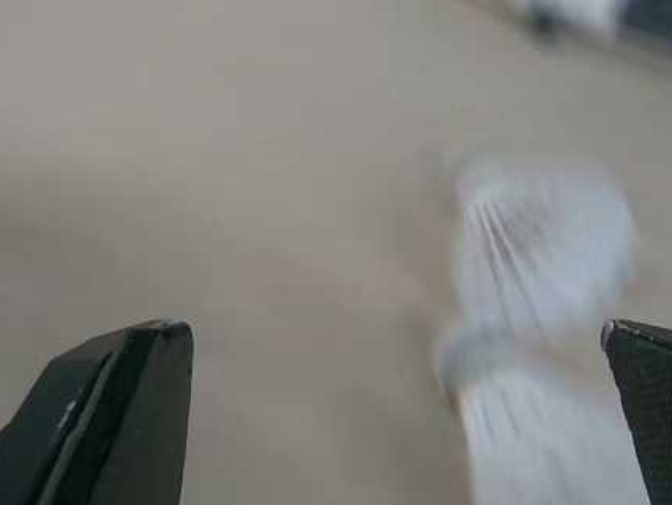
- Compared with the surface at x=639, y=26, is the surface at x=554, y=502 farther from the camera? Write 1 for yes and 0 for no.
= 0
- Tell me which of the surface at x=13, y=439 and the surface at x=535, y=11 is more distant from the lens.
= surface at x=535, y=11
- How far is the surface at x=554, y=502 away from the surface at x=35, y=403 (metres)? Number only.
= 0.132
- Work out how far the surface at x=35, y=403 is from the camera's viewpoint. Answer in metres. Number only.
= 0.066
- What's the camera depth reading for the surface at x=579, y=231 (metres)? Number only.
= 0.228
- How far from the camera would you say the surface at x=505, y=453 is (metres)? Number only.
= 0.163
